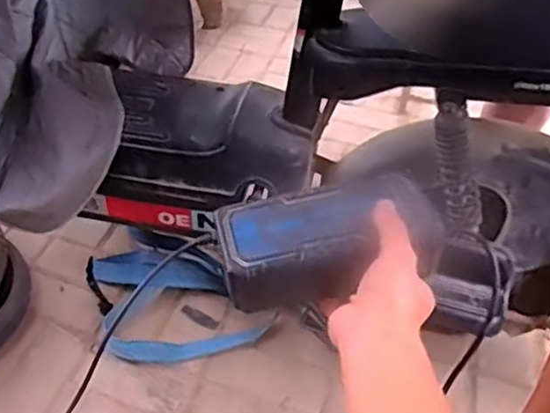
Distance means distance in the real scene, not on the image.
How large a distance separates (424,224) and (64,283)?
30.49 inches

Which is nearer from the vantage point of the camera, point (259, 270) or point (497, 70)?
point (259, 270)

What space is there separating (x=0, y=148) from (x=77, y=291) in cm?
32.8

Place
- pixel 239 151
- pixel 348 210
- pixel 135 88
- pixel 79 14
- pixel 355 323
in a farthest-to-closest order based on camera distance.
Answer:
1. pixel 79 14
2. pixel 135 88
3. pixel 239 151
4. pixel 348 210
5. pixel 355 323

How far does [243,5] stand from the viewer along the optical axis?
6.999ft

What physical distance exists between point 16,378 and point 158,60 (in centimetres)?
64.1

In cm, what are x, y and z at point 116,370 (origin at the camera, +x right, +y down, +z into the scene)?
(-26.1, 27.0, 102.1)

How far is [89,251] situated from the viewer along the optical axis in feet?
3.96

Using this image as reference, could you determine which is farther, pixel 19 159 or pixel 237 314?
pixel 237 314

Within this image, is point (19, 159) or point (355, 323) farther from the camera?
point (19, 159)

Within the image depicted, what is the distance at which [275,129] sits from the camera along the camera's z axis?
97.3 centimetres

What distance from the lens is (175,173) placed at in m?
0.95

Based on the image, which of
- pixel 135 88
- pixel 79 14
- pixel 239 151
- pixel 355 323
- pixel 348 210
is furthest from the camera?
pixel 79 14

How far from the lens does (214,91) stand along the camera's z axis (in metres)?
1.05

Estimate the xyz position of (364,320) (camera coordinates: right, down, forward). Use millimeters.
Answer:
(61, 83, 496)

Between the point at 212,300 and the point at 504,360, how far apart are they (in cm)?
48.1

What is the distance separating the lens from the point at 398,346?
46.8 centimetres

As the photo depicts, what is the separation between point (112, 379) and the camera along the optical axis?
100.6 cm

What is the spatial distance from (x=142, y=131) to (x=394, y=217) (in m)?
0.51

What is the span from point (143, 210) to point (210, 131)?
174 mm

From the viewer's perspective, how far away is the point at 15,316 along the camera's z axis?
1021 mm

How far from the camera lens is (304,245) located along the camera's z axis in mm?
554

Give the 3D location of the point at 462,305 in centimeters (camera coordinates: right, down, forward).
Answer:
(25.0, 13.7, 98.5)
